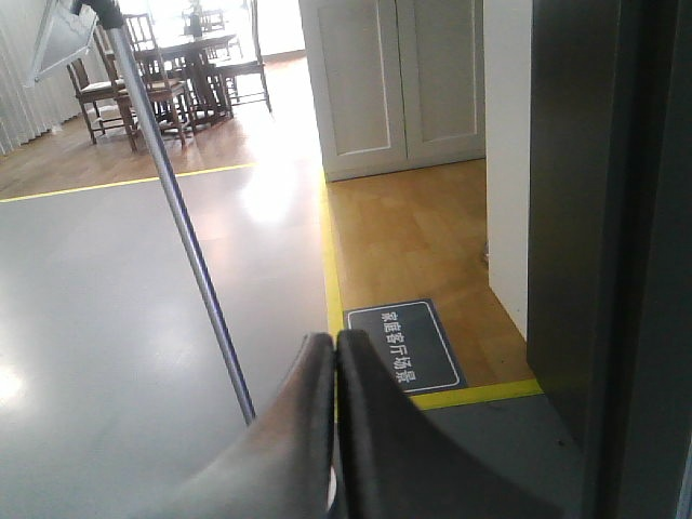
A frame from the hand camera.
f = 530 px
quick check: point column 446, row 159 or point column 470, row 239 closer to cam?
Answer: Going with point column 470, row 239.
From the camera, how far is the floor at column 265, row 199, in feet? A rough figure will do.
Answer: It's about 10 feet away.
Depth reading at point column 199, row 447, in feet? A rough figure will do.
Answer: Approximately 5 feet.
